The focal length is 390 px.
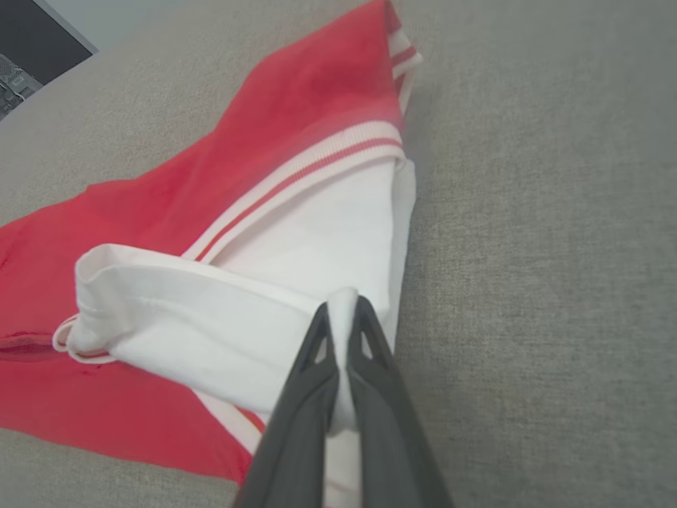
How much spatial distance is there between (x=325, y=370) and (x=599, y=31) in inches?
6.65

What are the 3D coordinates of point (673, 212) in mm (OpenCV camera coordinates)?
(102, -13, 117)

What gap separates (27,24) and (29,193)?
1.13 metres

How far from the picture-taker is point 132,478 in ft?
0.58

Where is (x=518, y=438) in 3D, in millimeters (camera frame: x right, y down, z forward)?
(53, 54, 117)

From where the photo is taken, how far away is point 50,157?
0.36 meters

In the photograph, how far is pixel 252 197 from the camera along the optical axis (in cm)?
14.8

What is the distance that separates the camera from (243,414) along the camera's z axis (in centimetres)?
13.6

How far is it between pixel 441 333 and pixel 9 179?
0.47m

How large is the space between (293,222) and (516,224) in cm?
7.8

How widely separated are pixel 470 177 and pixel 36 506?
276 mm

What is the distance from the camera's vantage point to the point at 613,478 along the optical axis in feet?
0.34

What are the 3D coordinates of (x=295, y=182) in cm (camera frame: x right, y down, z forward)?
(-1.5, -2.5, 13.9)

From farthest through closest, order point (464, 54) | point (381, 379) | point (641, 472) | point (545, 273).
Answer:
point (464, 54) > point (545, 273) > point (641, 472) > point (381, 379)

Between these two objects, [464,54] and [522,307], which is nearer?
[522,307]

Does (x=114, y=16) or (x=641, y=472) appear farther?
(x=114, y=16)

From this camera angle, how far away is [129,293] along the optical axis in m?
0.14

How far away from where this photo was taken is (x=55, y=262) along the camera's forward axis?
0.761ft

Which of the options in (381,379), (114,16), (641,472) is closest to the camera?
(381,379)

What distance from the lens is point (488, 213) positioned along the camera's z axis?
141 mm

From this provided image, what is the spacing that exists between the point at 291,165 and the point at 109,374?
0.13 meters

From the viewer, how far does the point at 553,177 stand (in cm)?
13.6
